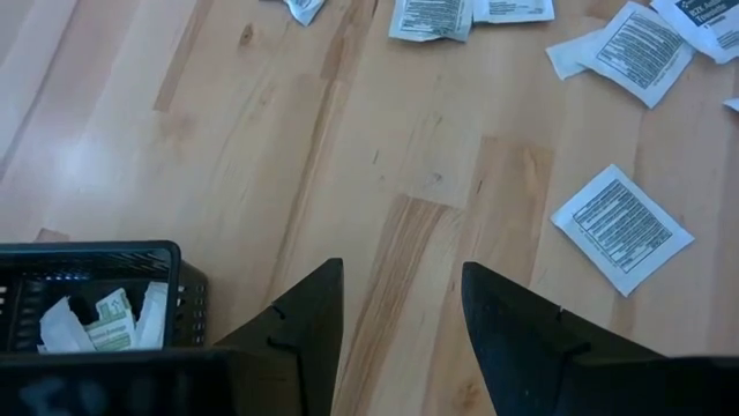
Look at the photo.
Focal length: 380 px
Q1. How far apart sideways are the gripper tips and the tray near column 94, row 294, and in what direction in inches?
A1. Left 7.1 inches

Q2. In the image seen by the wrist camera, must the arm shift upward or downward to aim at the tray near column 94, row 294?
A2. Down

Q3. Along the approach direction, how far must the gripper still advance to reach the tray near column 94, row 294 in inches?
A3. Around 3.9 inches

